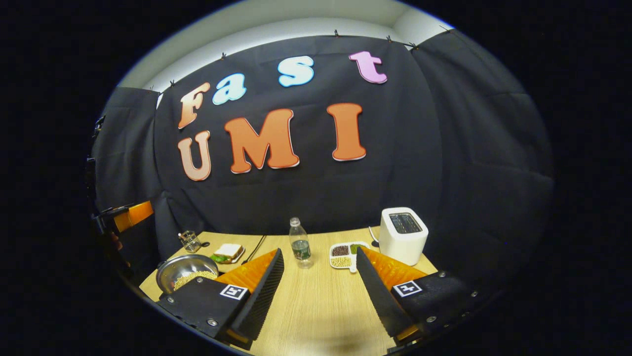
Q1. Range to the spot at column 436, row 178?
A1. 0.697 meters

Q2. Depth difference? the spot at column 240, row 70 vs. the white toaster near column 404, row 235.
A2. 0.256 meters

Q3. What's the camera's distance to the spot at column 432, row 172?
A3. 0.692 meters

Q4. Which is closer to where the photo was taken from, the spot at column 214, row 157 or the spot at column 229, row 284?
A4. The spot at column 229, row 284

